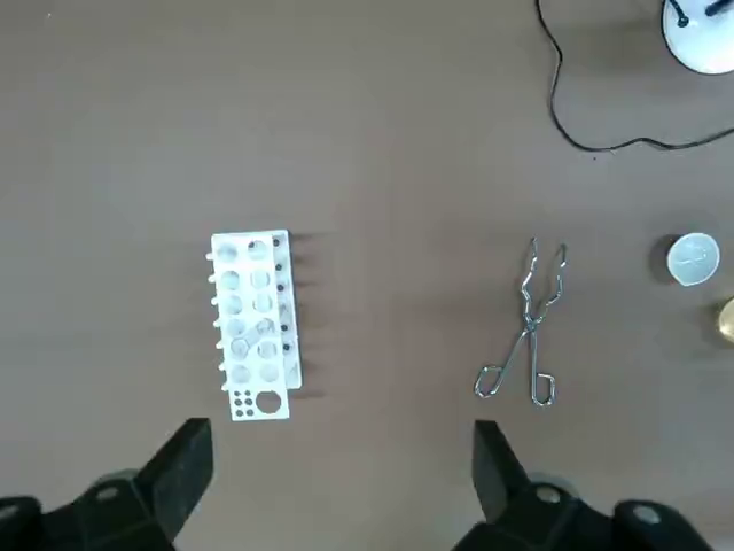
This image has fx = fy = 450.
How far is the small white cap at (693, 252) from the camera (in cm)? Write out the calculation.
Actual size ≈ 6.7 cm
Endpoints: (693, 233), (693, 285)
Size in the image = 285 - 233 = 52 px
Distance = focal length × actual size / size in the image = 450 × 6.7 / 52 = 58.0 cm
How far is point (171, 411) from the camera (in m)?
0.64
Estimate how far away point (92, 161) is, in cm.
58.2
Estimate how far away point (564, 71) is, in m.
0.55
